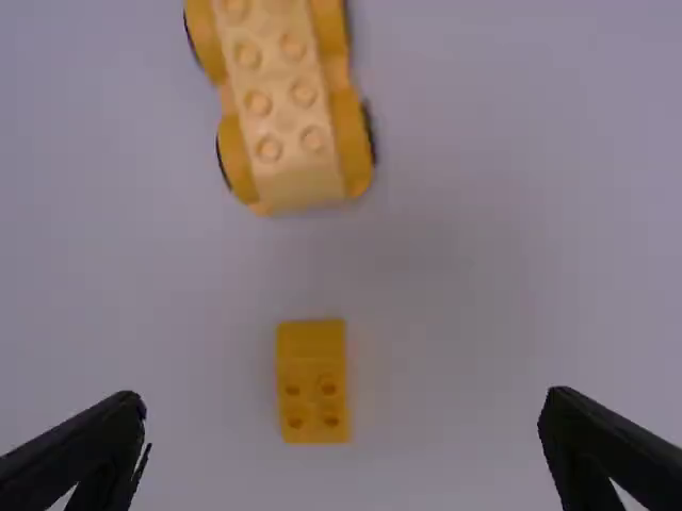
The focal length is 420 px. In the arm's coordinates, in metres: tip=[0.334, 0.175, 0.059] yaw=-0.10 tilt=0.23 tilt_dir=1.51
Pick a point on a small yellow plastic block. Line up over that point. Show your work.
Small yellow plastic block: at (311, 367)
Where the gripper would land: (347, 290)
Gap right in the image ≈ -0.015 m
Gap up in the image ≈ -0.025 m
Image right, in the arm's axes = (cos(yaw), sin(yaw)) = (cos(-0.10), sin(-0.10)) = (0.995, -0.100)
Image up, in the arm's axes = (-sin(yaw), cos(yaw)) = (0.100, 0.995)
Move = gap right × image right + gap up × image up = -0.015 × (0.995, -0.100) + (-0.025) × (0.100, 0.995) = (-0.017, -0.023) m
Goal = tip + move = (0.334, 0.175) + (-0.017, -0.023) = (0.317, 0.152) m
Distance to move = √((-0.017)² + (-0.023)²) = 0.029 m
Lined up before the move (within 0.02 m)? 0.029 ≥ 0.02, so no
